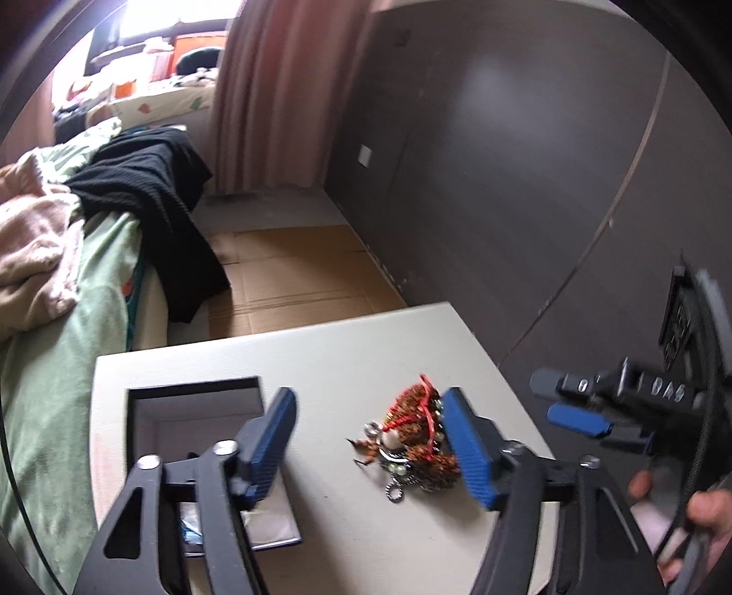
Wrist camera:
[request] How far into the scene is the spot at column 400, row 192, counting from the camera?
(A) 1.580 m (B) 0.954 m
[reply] (B) 0.954 m
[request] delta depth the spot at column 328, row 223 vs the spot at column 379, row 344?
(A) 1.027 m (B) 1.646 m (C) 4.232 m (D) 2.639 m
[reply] (A) 1.027 m
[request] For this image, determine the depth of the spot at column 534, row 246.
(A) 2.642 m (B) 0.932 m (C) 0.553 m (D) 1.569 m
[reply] (C) 0.553 m
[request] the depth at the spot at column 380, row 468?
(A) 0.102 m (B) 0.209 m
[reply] (B) 0.209 m
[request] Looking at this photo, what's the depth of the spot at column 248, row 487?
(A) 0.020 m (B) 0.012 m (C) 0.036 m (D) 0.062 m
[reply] (D) 0.062 m
